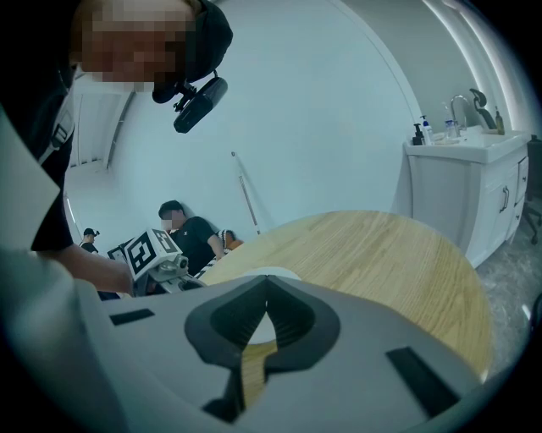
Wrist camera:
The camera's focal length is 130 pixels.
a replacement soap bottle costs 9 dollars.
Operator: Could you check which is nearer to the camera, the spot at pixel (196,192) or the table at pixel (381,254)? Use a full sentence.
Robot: Of the spot at pixel (196,192) and the table at pixel (381,254), nearest the camera position is the table at pixel (381,254).
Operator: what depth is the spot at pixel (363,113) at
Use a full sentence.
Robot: Seen from the camera, the spot at pixel (363,113) lies at a depth of 47.7 centimetres.
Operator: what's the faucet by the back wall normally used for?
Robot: it's normally used to run water into the sink, like for washing hands.
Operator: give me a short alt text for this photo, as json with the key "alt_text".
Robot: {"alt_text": "fisheye view from a gripper over a round table, with people on the left and a white sink cabinet on the right"}
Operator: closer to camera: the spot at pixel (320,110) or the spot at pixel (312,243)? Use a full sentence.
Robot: Of the two, the spot at pixel (320,110) and the spot at pixel (312,243), the one nearest the camera is the spot at pixel (312,243).
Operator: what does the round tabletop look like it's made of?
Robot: it looks like light-coloured wood, or something with a wood-grain finish.
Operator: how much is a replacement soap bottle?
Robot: a replacement soap bottle is 9 dollars.
